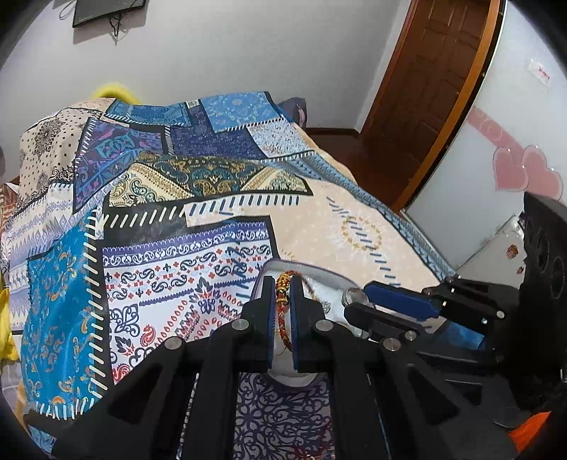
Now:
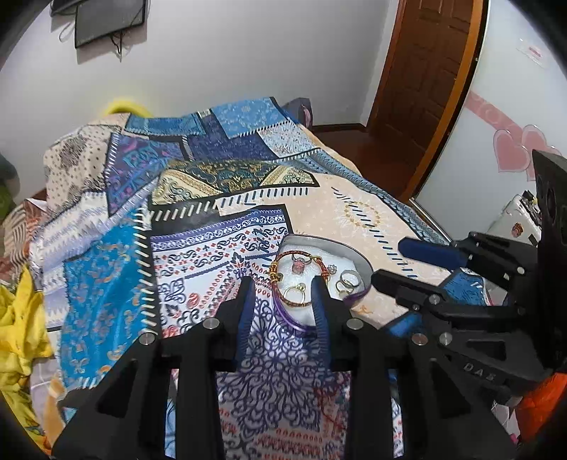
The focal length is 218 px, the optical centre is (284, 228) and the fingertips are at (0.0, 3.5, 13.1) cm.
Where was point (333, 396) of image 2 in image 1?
[318, 456]
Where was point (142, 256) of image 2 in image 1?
[90, 272]
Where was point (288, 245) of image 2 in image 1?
[271, 270]
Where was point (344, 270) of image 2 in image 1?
[339, 307]
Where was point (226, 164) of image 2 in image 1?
[204, 161]
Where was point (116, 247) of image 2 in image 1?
[65, 257]
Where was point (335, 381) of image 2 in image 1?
[320, 440]
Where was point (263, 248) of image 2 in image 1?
[239, 273]
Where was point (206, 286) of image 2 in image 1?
[163, 318]
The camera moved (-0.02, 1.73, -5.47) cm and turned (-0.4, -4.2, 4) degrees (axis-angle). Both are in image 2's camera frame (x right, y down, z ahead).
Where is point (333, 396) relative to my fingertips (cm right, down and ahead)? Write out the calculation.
In image 1: (318, 456)
Lens distortion: too large to triangulate
Estimated depth ≈ 14.2 cm
Right of the camera ≈ 4.3 cm
Down from the camera ≈ 14.4 cm
Offset = (right, down, depth) - fingertips = (4.3, 14.4, 14.2) - (0.0, 3.5, 13.1) = (4.3, 10.9, 1.1) cm
Between the fingers? no
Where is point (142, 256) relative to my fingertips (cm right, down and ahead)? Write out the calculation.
In image 1: (90, 272)
Lens distortion: too large to triangulate
Estimated depth ≈ 19.2 cm
Right of the camera ≈ -14.8 cm
Down from the camera ≈ 2.9 cm
Offset = (right, down, depth) - fingertips = (-14.8, 2.9, 19.2) - (0.0, 3.5, 13.1) = (-14.8, -0.6, 6.1) cm
Between the fingers? no
